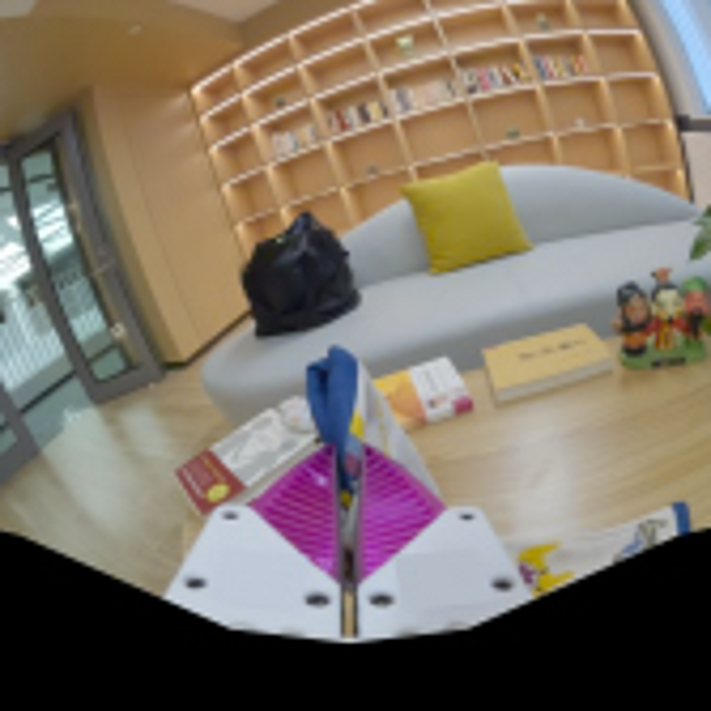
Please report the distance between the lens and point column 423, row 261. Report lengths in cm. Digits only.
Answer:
142
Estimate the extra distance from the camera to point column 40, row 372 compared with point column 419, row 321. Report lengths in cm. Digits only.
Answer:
144
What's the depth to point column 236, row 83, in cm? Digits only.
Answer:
239
